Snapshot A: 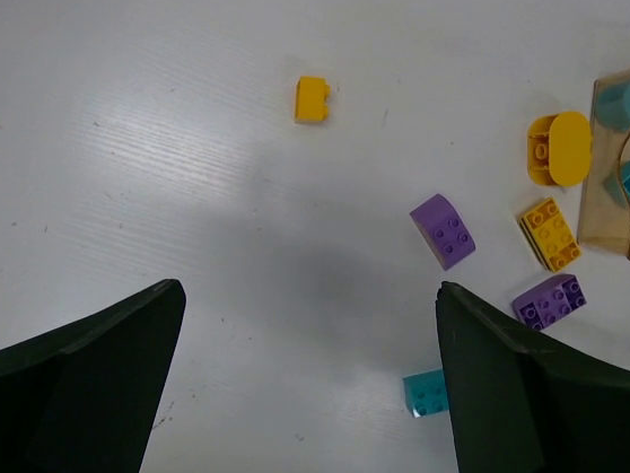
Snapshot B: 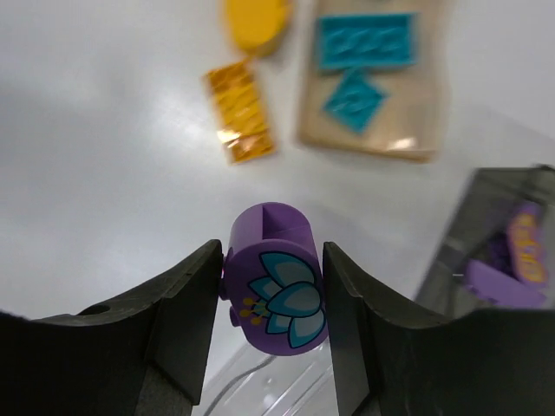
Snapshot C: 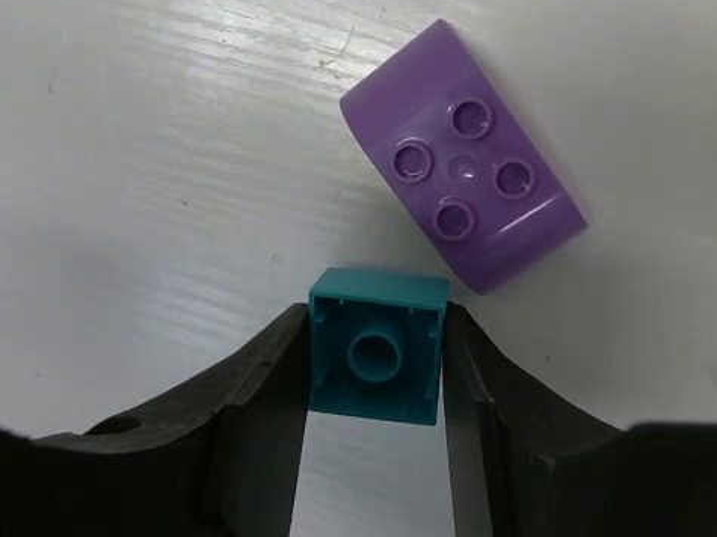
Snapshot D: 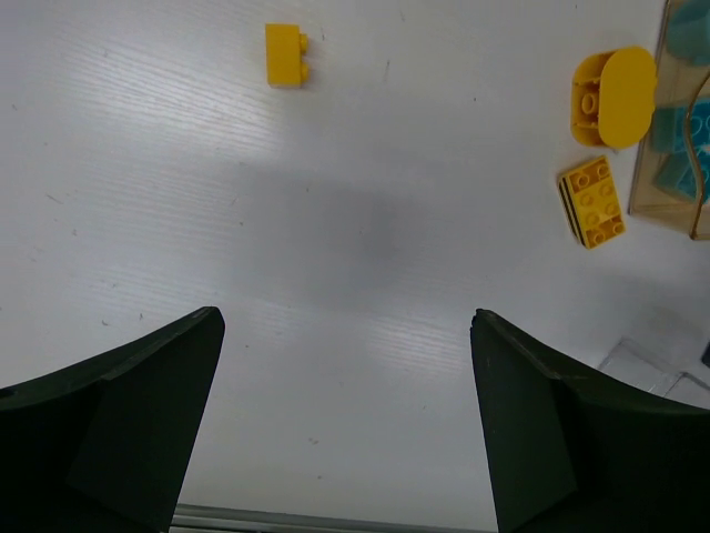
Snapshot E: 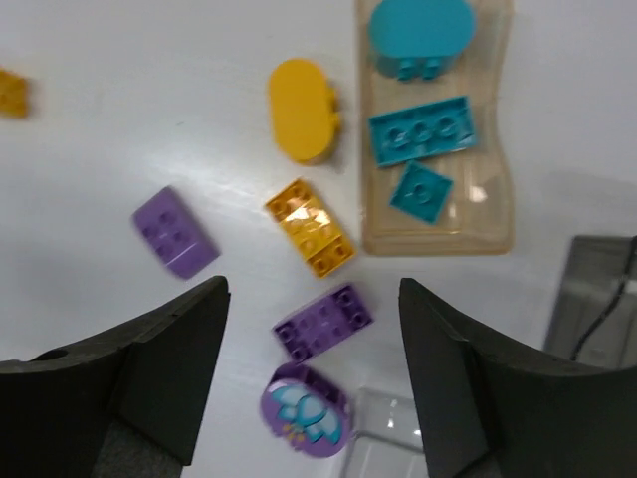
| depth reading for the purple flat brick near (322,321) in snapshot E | 0.260m |
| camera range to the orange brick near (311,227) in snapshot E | 0.258m |
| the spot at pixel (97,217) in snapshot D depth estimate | 0.288m |
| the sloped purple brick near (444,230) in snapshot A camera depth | 0.373m |
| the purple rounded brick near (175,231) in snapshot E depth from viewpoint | 0.262m |
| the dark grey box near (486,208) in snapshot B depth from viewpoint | 0.258m |
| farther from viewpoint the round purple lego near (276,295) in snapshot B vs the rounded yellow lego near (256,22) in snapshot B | The rounded yellow lego |
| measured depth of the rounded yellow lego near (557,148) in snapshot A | 0.369m |
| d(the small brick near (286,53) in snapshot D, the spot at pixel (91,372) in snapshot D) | 0.214m |
